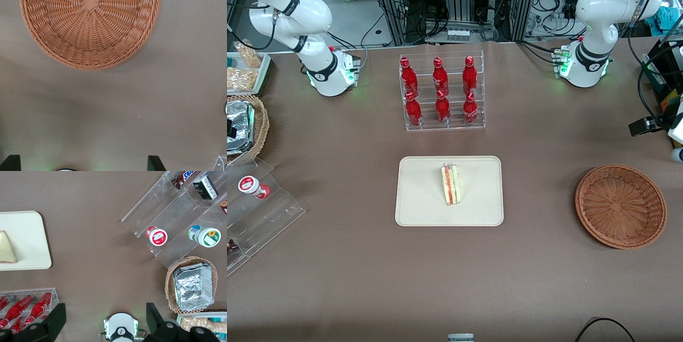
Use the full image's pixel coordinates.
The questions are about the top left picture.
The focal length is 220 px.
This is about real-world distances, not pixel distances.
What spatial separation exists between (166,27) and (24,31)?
13.76 inches

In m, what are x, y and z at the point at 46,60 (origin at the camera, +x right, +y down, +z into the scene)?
(-0.178, -0.066, 0.561)

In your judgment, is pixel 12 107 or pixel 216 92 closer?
pixel 216 92

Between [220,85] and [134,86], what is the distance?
0.216 meters

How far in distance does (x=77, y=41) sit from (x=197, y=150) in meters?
0.462

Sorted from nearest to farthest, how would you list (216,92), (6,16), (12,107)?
(6,16) < (216,92) < (12,107)

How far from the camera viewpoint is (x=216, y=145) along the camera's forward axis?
2.063 feet

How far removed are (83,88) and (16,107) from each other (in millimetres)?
217

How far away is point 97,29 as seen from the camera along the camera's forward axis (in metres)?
0.509

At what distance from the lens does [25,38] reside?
1.777ft

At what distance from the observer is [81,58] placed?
1.680ft

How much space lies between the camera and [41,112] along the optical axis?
62.5cm

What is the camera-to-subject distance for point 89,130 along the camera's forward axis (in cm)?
64.0

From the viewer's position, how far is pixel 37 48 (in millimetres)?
550

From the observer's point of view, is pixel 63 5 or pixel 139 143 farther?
pixel 139 143

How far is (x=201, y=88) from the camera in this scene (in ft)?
1.852

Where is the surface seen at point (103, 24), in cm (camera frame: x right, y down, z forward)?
(-2.4, -14.2, 50.6)
